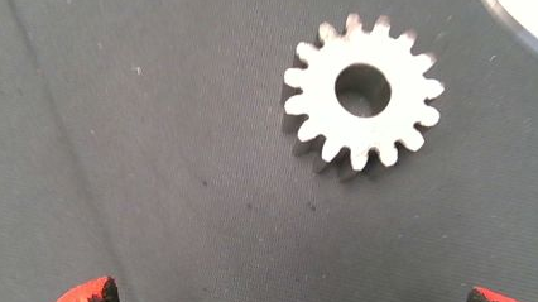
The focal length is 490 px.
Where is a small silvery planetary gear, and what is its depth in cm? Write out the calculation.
Location: (360, 47)
Opposite edges: (321, 46), (413, 150)
Apparent size = √((413 - 321)² + (150 - 46)²) = 139 px
Physical size ≈ 3.8 cm
Depth = focal length × physical size / apparent size = 490 × 3.8 / 139 = 13.4 cm
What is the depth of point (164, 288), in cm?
15.0
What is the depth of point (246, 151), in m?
0.155
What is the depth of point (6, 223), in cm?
15.4
